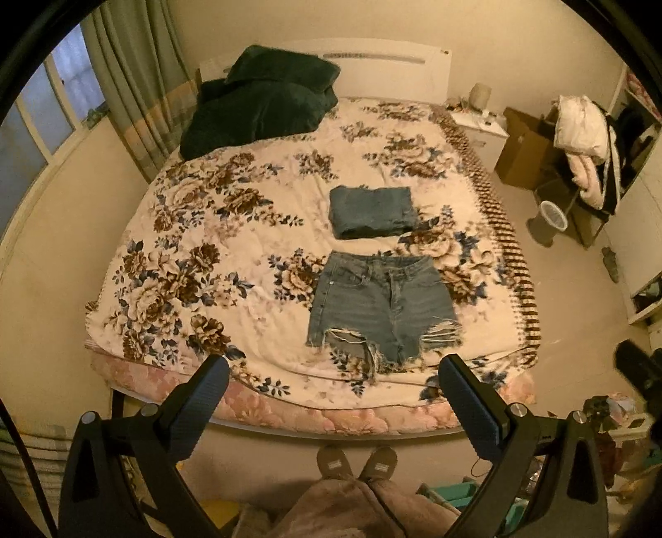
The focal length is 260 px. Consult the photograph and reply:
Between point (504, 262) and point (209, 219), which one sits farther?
point (209, 219)

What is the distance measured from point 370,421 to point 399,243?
22.00 inches

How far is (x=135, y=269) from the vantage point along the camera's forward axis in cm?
80.1

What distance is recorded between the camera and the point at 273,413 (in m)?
0.61

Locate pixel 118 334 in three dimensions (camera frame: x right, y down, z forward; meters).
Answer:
(-0.788, 0.200, 0.671)

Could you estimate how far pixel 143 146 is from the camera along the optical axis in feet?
3.46

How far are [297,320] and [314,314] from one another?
0.172ft

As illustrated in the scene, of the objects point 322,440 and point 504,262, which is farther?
point 322,440

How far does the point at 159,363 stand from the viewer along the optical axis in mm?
646

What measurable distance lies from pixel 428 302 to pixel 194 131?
4.771 ft

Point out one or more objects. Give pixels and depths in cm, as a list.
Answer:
- floral bedspread (232, 265): 79.7 cm
- folded denim garment (372, 212): 83.3 cm

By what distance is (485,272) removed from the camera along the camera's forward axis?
0.74 meters

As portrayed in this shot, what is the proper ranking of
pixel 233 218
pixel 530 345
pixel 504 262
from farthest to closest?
pixel 233 218, pixel 504 262, pixel 530 345

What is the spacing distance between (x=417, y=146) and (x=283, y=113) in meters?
0.71

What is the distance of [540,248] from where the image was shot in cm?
139.1

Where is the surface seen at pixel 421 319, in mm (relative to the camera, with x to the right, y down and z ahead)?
(253, 112, 683)

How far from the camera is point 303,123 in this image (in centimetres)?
114.4

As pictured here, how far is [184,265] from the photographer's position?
80.1 centimetres
